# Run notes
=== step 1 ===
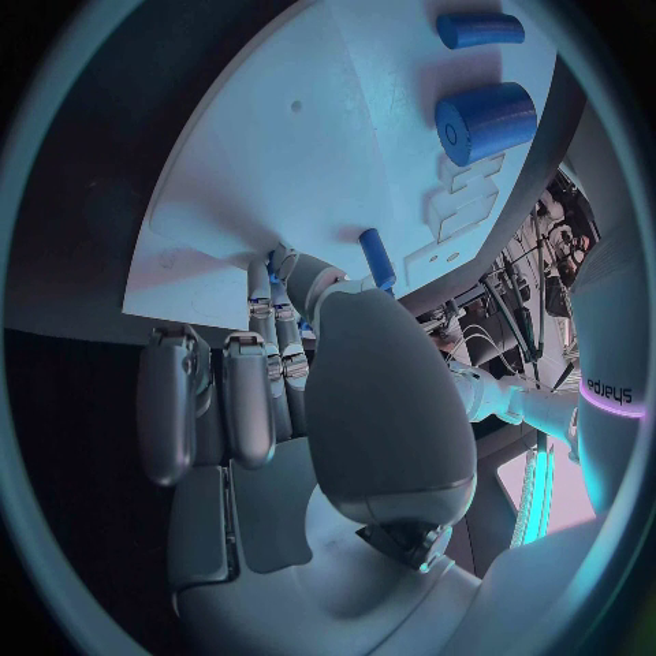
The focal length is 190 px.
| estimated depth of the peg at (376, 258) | 13 centimetres |
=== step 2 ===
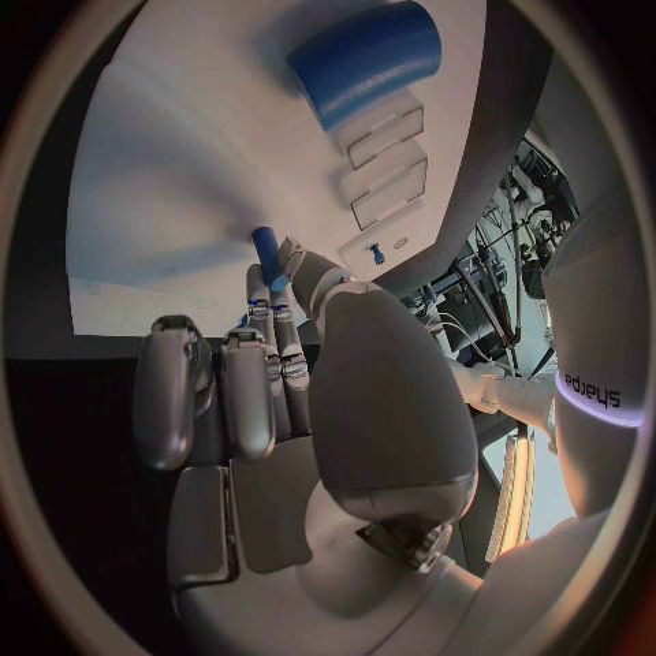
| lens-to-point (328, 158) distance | 11 centimetres |
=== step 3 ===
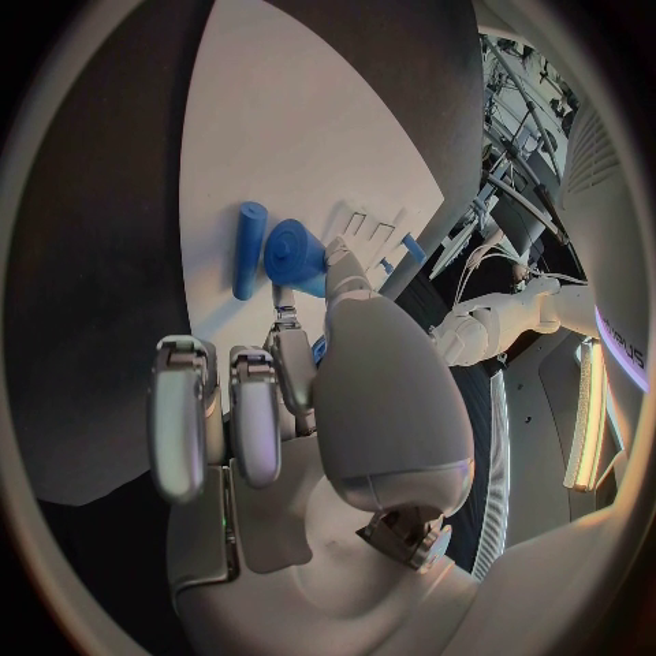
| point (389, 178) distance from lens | 15 centimetres |
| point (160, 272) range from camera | 8 centimetres |
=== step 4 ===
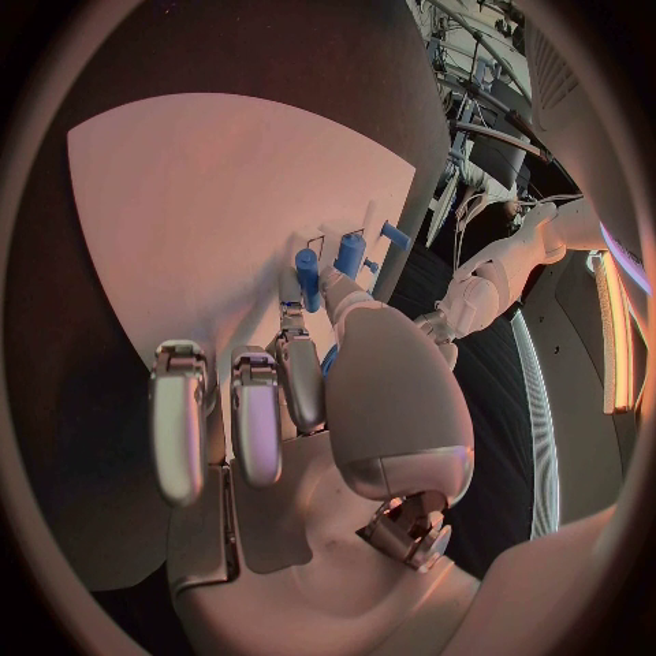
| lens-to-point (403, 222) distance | 36 centimetres |
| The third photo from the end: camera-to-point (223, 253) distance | 13 centimetres |
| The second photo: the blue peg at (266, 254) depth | 12 centimetres |
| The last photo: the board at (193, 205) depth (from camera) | 6 centimetres |
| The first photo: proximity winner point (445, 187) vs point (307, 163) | point (307, 163) |
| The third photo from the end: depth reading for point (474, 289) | 54 centimetres |
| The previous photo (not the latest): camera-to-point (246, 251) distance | 9 centimetres |
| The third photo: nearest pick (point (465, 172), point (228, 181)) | point (228, 181) |
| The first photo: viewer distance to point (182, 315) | 17 centimetres |
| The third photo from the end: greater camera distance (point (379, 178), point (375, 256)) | point (375, 256) |
